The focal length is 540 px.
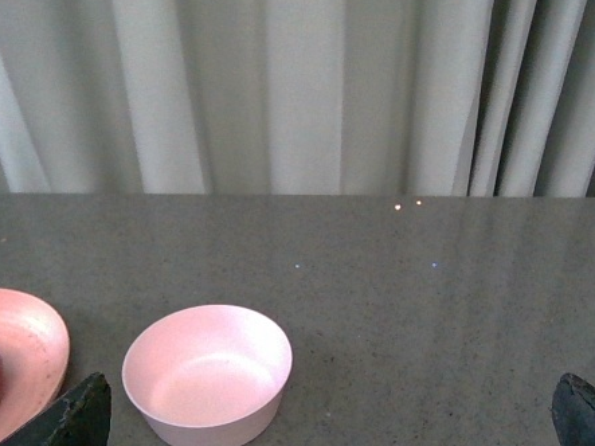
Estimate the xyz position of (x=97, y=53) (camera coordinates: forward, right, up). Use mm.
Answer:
(675, -248, 210)

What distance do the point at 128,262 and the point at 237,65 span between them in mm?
272

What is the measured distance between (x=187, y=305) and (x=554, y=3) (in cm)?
48.8

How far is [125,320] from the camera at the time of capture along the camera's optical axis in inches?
19.27

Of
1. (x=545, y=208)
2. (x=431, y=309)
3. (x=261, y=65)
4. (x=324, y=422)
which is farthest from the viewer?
(x=545, y=208)

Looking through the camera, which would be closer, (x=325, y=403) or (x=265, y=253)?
(x=325, y=403)

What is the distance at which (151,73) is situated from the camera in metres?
0.65

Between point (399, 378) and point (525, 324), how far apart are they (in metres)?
0.14

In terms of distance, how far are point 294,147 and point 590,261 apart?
36.6 centimetres

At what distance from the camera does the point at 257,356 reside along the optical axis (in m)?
0.43

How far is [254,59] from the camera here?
652 mm

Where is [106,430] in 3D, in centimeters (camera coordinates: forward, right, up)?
(9.5, -3.5, -3.8)

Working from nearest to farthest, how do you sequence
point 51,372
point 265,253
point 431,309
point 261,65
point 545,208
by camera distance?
point 51,372 → point 431,309 → point 265,253 → point 261,65 → point 545,208

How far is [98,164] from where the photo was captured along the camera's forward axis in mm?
743

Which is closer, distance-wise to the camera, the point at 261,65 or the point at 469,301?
the point at 469,301

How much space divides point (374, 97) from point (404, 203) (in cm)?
14.7

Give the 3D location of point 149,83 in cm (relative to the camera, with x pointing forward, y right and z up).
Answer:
(66.0, -17.9, 16.7)

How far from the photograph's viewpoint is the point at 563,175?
70.2cm

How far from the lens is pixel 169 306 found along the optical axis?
0.51 meters

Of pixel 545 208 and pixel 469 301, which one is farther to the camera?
pixel 545 208

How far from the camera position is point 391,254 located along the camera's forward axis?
23.44 inches

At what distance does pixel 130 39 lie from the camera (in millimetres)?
634

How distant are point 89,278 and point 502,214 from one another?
503mm
